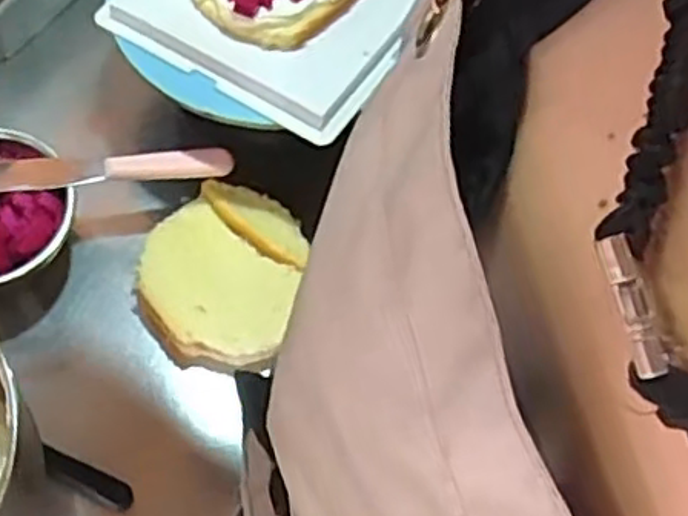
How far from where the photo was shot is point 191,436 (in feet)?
2.372

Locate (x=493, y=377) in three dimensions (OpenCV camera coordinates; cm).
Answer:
(3.8, 3.1, 24.2)

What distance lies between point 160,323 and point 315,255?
16.12 inches

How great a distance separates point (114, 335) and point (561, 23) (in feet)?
1.833

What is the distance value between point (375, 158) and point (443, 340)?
7.2 cm

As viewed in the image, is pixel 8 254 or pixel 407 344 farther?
pixel 8 254

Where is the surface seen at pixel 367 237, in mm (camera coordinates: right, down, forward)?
(7, -7, 298)

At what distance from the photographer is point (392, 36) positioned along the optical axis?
0.732 metres

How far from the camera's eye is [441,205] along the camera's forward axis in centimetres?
25.8

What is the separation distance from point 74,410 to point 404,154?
0.503 meters

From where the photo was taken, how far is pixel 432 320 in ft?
0.862

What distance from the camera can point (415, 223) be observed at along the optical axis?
0.885ft

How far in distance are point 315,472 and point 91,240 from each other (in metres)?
0.493

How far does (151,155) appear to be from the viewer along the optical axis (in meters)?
0.731

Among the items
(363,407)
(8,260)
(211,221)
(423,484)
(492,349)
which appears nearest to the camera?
(492,349)

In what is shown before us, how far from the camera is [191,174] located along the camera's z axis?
2.448 feet

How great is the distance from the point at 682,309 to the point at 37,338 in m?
0.611

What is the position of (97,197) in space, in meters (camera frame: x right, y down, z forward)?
(-0.230, -0.057, 0.791)

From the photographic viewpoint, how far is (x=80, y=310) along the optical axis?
0.745 meters

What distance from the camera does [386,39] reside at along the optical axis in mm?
735

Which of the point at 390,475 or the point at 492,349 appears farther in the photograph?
the point at 390,475

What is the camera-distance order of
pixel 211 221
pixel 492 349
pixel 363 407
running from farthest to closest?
pixel 211 221 → pixel 363 407 → pixel 492 349

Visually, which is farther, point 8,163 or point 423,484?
point 8,163
